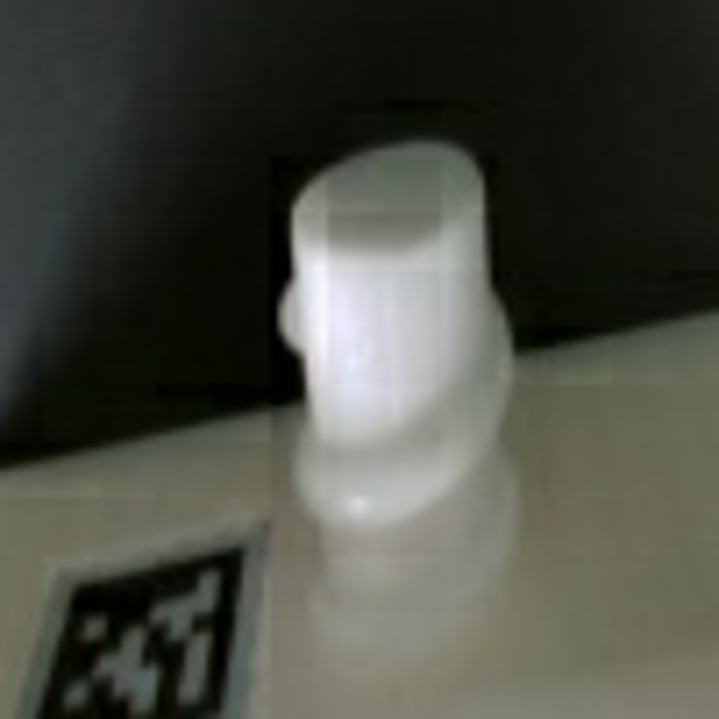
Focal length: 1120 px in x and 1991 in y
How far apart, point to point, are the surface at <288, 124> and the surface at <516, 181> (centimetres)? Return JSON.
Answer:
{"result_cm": 2.9}
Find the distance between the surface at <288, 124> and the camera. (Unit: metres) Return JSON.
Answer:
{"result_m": 0.144}
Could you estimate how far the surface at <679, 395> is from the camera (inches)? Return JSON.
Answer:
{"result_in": 5.4}
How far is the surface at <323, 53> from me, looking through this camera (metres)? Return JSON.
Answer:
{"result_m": 0.142}
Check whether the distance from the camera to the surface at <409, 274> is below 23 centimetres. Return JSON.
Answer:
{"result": true}
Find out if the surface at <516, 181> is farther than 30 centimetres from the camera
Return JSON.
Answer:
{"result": false}
